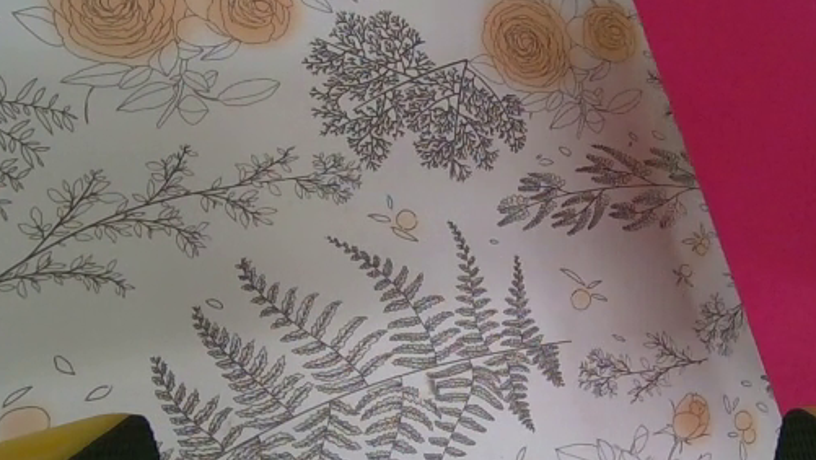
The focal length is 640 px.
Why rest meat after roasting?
To help it keep its juices

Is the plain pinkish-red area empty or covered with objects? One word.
Empty

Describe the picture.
A pale surface printed with dark leafy sprigs, a fern and orange flowers lies beside a plain, bright pinkish-red area, with parts of a gripper at the bottom edge.

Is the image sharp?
It is slightly soft and grainy, but the printed lines are still clear.

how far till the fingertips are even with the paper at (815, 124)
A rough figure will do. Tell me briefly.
0.10 meters forward.

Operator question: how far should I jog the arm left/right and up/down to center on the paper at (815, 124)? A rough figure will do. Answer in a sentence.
Move the gripper 0.10 meters to the right and 0.01 meters up.

